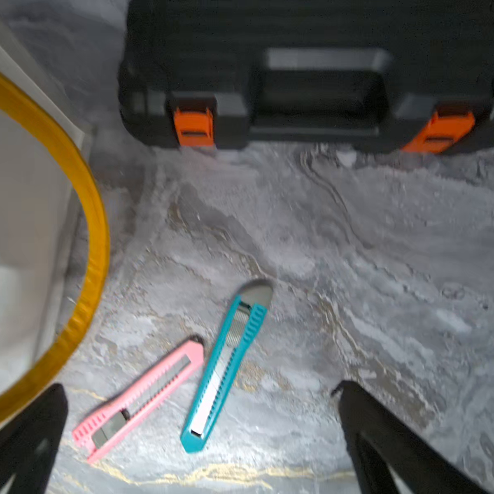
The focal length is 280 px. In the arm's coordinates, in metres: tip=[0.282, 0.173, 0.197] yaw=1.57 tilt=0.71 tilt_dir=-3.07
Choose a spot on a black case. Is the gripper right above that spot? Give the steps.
Black case: pixel (319, 71)
Spot straight below the gripper: (219, 346)
Error right in the picture ~ 0.093 m
Error up in the picture ~ 0.230 m
Picture right, in the arm's axes = (cos(yaw), sin(yaw)) = (cos(1.57), sin(1.57)) = (0.001, 1.000)
Picture up, in the arm's axes = (-sin(yaw), cos(yaw)) = (-1.000, 0.001)
Move = error right * picture right + error up * picture up = 0.093 * (0.001, 1.000) + 0.230 * (-1.000, 0.001) = (-0.230, 0.093) m
New position = tip + move = (0.282, 0.173) + (-0.230, 0.093) = (0.052, 0.266) m
Distance to move = sqrt((-0.230)**2 + 0.093**2) = 0.248 m
Lined up (within 0.02 m)? 0.248 >= 0.02, so no
